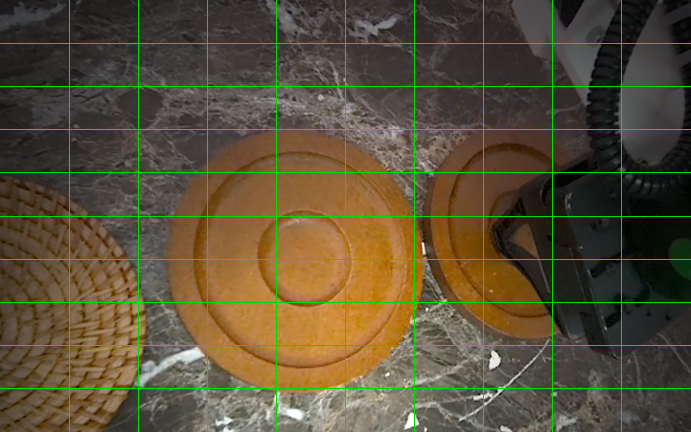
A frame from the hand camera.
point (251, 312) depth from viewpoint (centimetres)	24.9
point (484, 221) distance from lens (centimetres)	28.7
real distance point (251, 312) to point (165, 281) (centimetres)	3.6
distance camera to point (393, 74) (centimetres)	30.5
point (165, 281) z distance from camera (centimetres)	25.3
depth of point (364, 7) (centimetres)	31.1
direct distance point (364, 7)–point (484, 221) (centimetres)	12.4
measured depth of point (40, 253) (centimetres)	24.0
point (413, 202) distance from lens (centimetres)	28.9
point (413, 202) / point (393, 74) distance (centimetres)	6.6
